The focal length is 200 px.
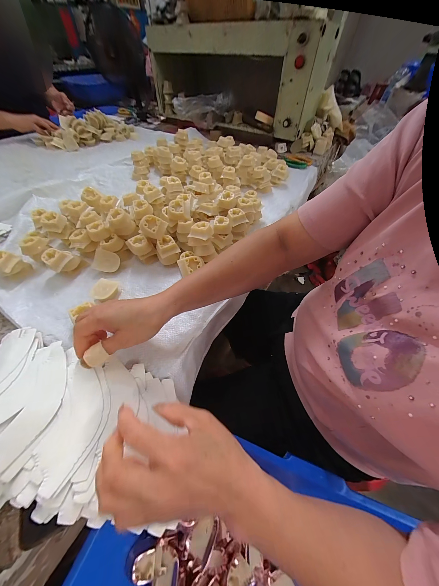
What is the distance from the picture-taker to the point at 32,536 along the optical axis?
179 mm

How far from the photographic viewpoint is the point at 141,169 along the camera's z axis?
622mm

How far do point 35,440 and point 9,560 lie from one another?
92mm

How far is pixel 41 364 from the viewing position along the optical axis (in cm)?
24.3

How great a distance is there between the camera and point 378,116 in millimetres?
1237

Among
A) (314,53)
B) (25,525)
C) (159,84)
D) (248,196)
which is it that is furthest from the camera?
(159,84)

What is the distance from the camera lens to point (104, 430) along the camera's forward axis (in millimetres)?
210

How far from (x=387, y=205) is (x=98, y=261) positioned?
0.441 metres

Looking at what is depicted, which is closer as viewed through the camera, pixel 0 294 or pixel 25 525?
pixel 25 525

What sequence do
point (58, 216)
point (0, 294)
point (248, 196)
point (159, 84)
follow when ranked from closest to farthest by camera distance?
point (0, 294) → point (58, 216) → point (248, 196) → point (159, 84)

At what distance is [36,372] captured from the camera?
235 mm

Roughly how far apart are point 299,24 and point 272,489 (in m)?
1.187

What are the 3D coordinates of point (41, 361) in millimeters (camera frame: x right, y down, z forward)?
(-218, 84, 246)

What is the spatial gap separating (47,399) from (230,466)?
0.206 metres

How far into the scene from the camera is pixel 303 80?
69.1 cm

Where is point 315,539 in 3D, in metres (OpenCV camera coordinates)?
(0.076, 0.195, 0.159)

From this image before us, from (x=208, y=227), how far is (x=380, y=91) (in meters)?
1.945

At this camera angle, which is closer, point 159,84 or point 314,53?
point 314,53

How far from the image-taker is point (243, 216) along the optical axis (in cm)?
41.4

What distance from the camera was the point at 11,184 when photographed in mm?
578

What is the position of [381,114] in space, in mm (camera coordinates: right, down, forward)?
(997, -1099, 1235)

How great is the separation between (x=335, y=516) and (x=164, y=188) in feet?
2.035

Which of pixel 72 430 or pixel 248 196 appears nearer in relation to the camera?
pixel 72 430
